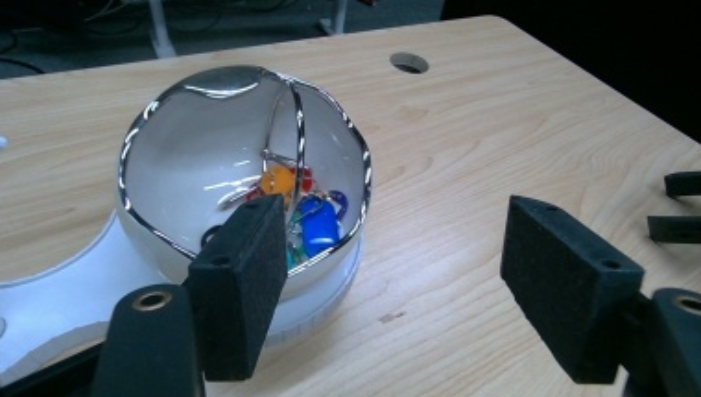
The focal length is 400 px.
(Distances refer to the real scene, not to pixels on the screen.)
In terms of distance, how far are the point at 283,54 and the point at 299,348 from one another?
341 mm

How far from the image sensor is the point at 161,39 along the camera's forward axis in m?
1.463

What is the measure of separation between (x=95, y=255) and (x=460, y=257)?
0.248 m

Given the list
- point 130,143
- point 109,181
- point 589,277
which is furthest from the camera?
point 109,181

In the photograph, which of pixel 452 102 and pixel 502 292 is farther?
pixel 452 102

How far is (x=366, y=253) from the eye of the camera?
293mm

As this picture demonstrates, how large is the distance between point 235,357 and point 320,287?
7.24 inches

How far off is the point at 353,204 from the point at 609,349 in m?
0.175

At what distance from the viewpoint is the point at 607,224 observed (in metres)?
0.353

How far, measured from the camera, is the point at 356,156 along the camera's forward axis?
9.29 inches

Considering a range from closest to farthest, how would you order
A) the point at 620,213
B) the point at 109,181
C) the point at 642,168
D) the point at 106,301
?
the point at 106,301 < the point at 109,181 < the point at 620,213 < the point at 642,168

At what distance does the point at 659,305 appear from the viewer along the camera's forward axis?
0.061 meters

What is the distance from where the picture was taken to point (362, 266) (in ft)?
0.935

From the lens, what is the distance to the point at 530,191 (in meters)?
0.367

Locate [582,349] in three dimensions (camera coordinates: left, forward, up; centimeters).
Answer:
(-4.2, 7.0, -2.7)

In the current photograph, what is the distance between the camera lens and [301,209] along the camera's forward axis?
24.4 cm

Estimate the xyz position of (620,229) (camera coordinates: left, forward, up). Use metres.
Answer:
(-0.242, 0.351, -0.028)

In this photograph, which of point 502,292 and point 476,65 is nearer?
point 502,292

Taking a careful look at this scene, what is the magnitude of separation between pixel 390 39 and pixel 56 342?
1.549 feet

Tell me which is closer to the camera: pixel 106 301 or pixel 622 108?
pixel 106 301

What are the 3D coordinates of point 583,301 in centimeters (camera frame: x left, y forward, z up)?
(-4.1, 7.0, -1.8)

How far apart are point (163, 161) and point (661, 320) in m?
0.244

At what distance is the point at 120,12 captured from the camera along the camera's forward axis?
1715 mm
